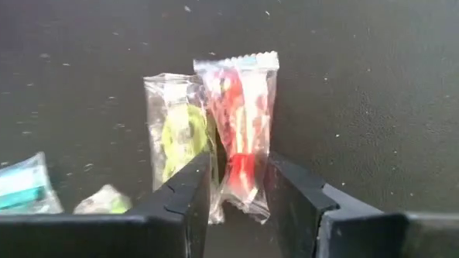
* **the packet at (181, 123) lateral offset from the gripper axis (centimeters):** left 2.6
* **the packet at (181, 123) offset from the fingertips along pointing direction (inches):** 0.2
